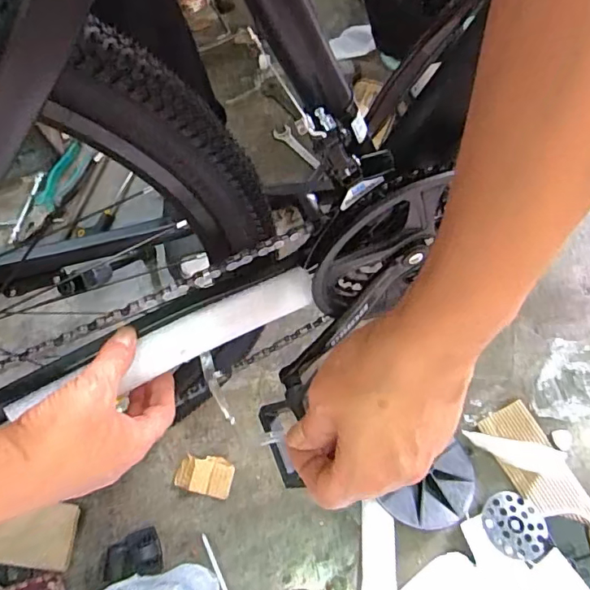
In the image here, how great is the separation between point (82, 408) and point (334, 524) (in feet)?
1.419

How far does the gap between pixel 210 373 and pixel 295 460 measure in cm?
11.2

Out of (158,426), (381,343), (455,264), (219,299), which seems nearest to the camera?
(455,264)

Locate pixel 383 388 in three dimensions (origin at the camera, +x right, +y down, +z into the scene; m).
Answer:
(0.042, 0.044, 0.240)

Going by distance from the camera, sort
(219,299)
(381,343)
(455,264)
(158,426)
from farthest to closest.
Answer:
(219,299) > (158,426) > (381,343) > (455,264)

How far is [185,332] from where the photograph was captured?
1.294 ft

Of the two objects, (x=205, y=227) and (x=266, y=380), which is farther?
(x=266, y=380)

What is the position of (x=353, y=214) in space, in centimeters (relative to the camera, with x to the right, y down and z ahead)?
(4.3, -6.0, 37.4)

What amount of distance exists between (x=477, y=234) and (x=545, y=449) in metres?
0.558

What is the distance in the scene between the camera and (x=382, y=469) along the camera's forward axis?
252mm

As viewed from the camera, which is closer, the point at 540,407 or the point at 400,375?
the point at 400,375

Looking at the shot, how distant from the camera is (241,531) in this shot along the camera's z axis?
0.636 m

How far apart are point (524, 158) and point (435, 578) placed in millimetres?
572

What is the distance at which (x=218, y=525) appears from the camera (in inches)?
25.23

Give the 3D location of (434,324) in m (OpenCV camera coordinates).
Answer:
(0.062, 0.013, 0.226)

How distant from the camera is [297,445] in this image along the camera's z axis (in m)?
0.313

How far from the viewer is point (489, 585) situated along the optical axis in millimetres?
584

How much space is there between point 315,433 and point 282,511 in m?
0.397

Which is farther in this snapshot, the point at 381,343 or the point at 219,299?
the point at 219,299

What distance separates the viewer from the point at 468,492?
0.614 meters

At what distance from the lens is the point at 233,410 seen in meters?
0.682

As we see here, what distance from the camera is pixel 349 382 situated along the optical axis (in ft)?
0.832

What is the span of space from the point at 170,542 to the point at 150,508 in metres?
0.049
